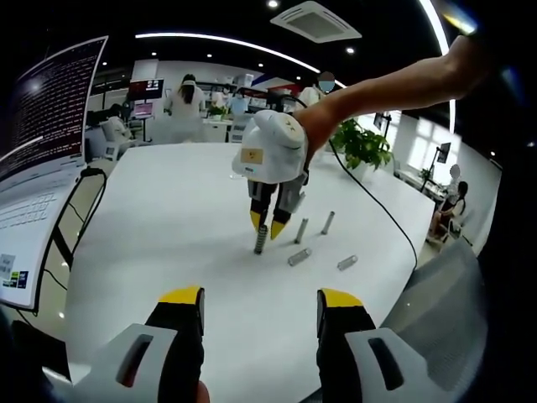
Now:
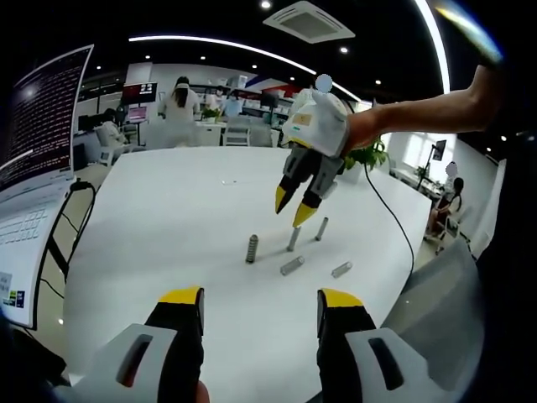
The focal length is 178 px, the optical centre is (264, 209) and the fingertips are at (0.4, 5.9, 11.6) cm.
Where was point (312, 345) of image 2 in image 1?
[312, 342]
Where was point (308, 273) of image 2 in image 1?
[313, 266]
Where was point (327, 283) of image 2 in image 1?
[329, 280]
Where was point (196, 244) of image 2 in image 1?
[202, 236]
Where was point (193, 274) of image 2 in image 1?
[197, 265]
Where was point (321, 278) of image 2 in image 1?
[327, 270]
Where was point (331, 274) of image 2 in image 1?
[337, 267]
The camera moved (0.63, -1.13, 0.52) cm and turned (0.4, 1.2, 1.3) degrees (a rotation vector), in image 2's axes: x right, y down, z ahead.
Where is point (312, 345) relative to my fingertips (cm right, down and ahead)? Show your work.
In image 1: (312, 342)
Lens distortion: too large to triangulate
Depth by eye ≈ 18.1 cm
Right of the camera ≈ 6.5 cm
Down from the camera ≈ 18.3 cm
Offset = (right, down, depth) - fingertips = (6.5, 18.3, 18.1) - (0.4, 5.9, 11.6) = (6.1, 12.4, 6.5) cm
Between the fingers? no
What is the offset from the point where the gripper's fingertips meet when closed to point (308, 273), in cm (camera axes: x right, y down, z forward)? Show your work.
In image 1: (313, 266)
Lens distortion: small
With the camera's turn undone = (313, 266) rotated by (-0.4, -1.2, -1.3) degrees = (310, 266)
Disparity in y = 266 - 273 = -7 px, too small to triangulate
Depth by eye ≈ 30.1 cm
Right of the camera ≈ 8.0 cm
Down from the camera ≈ 11.6 cm
Offset = (right, down, depth) - fingertips = (8.0, 11.6, 30.1) - (0.4, 5.9, 11.6) = (7.6, 5.7, 18.5) cm
Between the fingers? no
